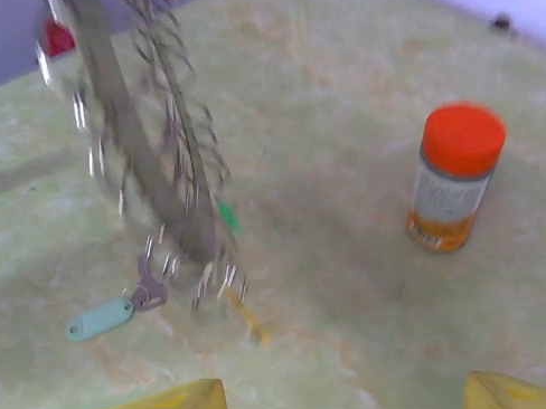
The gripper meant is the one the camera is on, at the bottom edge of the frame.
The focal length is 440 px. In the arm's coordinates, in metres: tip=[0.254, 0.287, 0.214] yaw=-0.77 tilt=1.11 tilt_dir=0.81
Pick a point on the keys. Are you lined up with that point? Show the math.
Keys: pixel (102, 317)
Where the gripper would land if it went straight down: below the picture
Gap right in the picture ~ -0.180 m
Gap up in the picture ~ 0.119 m
Picture right, in the arm's axes = (cos(yaw), sin(yaw)) = (cos(-0.77), sin(-0.77)) = (0.718, -0.696)
Picture up, in the arm's axes = (-sin(yaw), cos(yaw)) = (0.696, 0.718)
Move = gap right * picture right + gap up * picture up = -0.180 * (0.718, -0.696) + 0.119 * (0.696, 0.718) = (-0.046, 0.211) m
Goal = tip + move = (0.254, 0.287) + (-0.046, 0.211) = (0.208, 0.498) m
Distance to move = sqrt((-0.046)**2 + 0.211**2) = 0.216 m
Lined up (within 0.02 m)? 0.216 >= 0.02, so no
